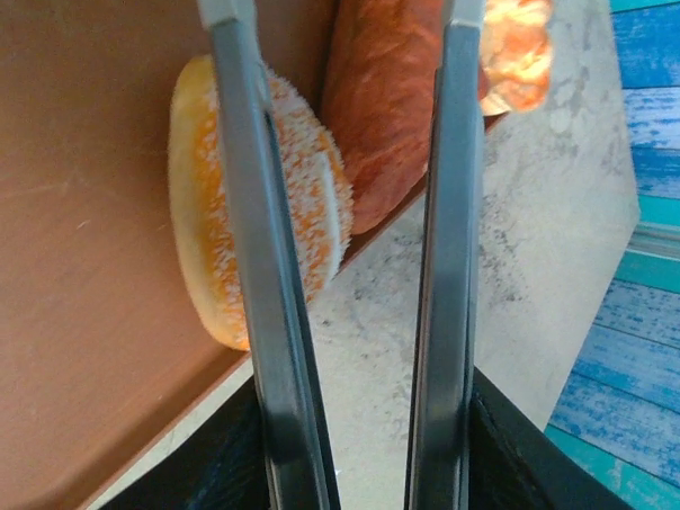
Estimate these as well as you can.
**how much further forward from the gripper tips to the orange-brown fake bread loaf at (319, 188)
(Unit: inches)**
About 2.9 in, forward only.

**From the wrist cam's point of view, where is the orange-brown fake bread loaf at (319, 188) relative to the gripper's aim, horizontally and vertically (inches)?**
You'd go 0.7 in to the left and 0.7 in up.

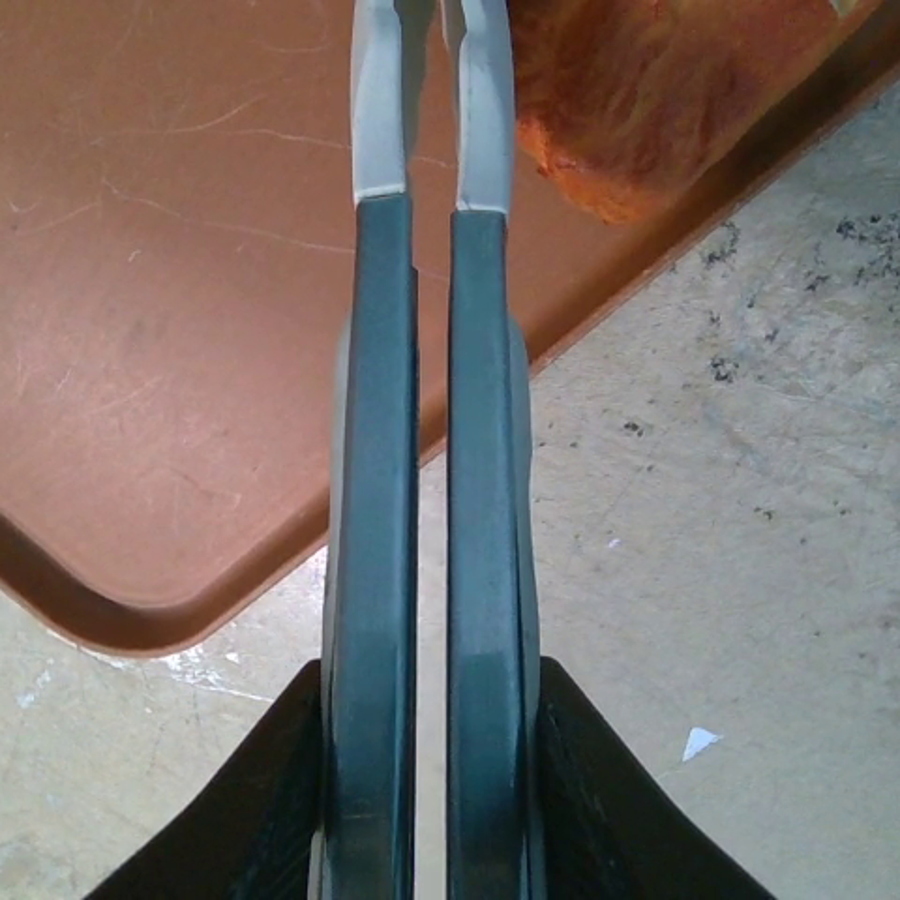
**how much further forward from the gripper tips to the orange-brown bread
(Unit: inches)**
About 3.1 in, forward only.

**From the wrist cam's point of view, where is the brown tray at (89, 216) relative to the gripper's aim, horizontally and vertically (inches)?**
You'd go 3.3 in to the left and 1.6 in up.

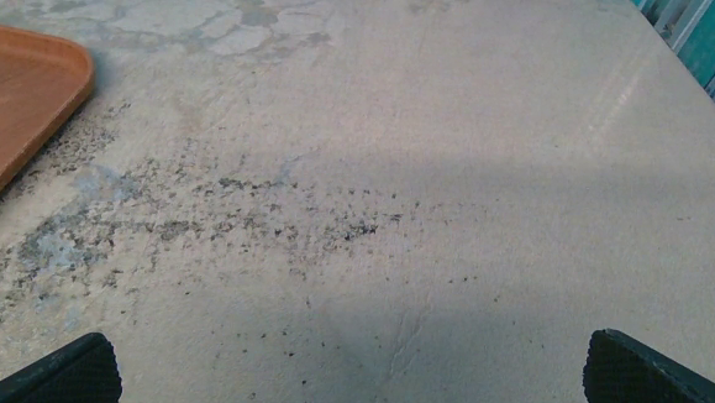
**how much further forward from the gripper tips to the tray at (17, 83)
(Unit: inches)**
About 7.3 in, forward only.

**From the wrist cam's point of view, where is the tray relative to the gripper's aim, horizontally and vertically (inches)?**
You'd go 7.1 in to the left and 0.2 in up.

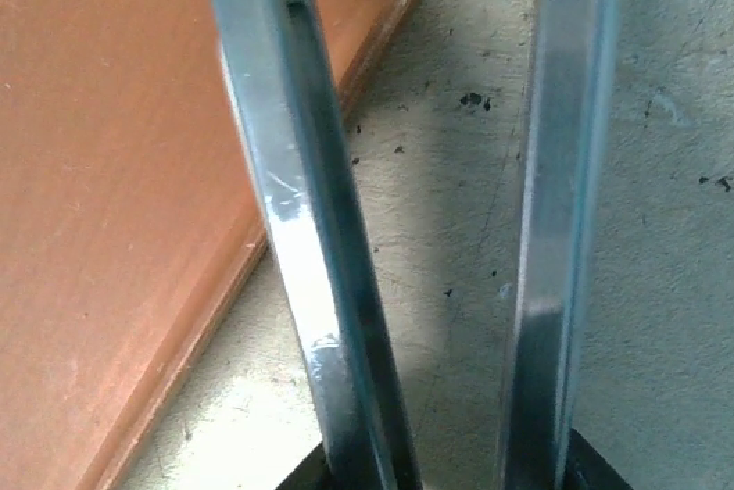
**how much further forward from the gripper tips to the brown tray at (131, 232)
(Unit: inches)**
About 0.9 in, forward only.

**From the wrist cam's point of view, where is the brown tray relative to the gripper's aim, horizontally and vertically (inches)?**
You'd go 2.4 in to the left and 1.3 in up.

